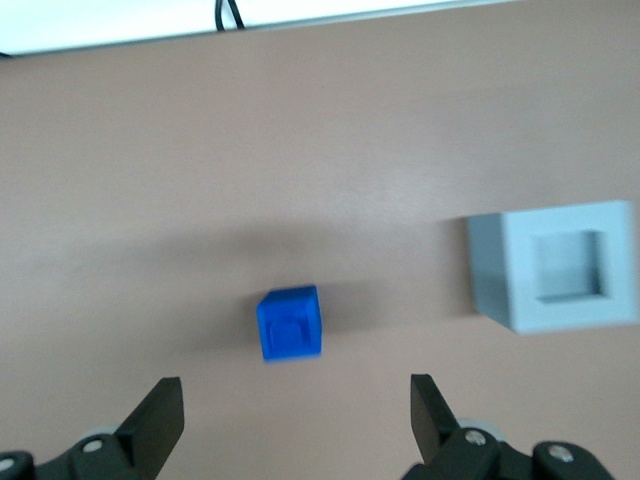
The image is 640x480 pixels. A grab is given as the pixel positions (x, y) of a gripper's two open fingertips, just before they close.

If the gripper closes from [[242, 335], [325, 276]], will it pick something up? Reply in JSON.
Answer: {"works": true}

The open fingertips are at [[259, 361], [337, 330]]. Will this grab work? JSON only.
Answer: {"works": true}

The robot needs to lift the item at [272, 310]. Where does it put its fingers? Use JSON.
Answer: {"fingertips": [[253, 327], [331, 316]]}

